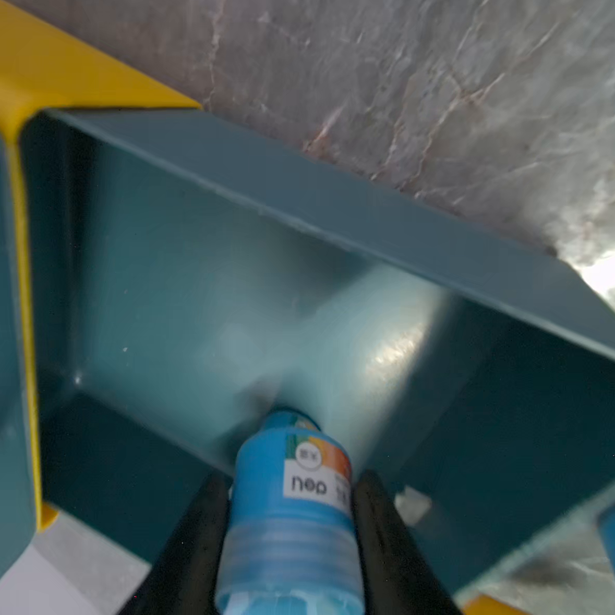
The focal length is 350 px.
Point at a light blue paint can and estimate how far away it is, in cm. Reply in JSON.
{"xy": [291, 551], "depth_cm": 6.1}
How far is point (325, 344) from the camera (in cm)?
15.8
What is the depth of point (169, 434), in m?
0.219
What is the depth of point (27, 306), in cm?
9.7
